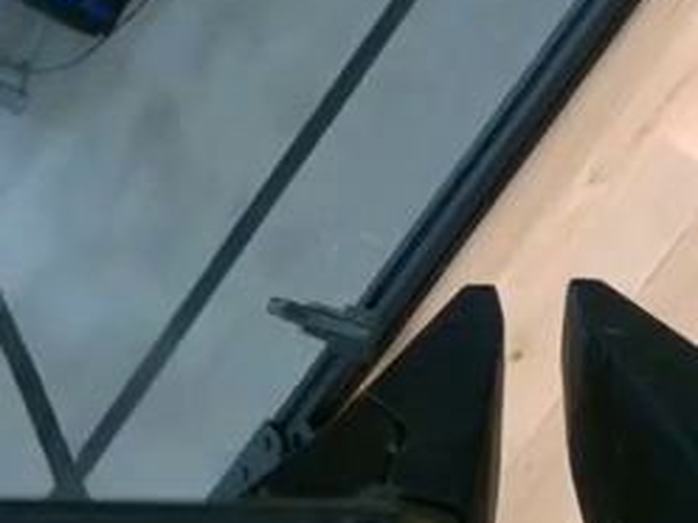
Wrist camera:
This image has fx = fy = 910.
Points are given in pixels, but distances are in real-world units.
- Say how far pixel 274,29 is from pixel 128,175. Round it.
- Roughly 0.6 meters
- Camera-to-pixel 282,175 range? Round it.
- Roughly 2.1 meters
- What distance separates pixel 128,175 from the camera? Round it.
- Roughly 2.6 meters
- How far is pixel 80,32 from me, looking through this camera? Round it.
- Roughly 2.9 meters
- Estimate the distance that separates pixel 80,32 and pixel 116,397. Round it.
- Roughly 1.3 meters
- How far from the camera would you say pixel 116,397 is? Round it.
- Roughly 2.2 meters
